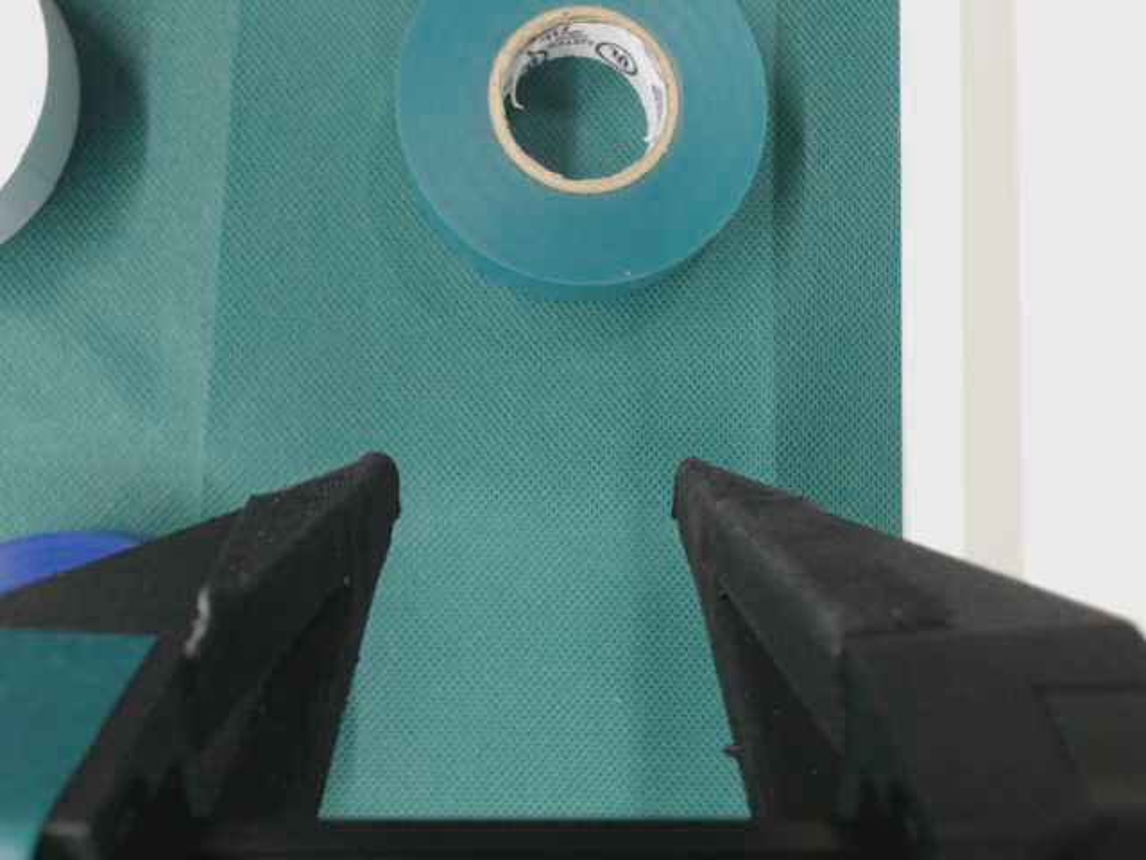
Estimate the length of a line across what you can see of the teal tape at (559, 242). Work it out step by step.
True span ≈ 6.9 cm
Edges: (403, 149), (761, 149)
Span in pixels = 761 − 403 = 358 px
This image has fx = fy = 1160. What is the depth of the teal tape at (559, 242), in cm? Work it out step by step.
Distance = focal length × true span / span in pixels = 1160 × 6.9 / 358 = 22.4 cm
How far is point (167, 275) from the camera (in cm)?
23.1
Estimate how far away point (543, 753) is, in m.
0.234
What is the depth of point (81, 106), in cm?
23.1
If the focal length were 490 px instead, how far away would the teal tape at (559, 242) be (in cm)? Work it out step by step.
Distance = focal length × true span / span in pixels = 490 × 6.9 / 358 = 9.4 cm
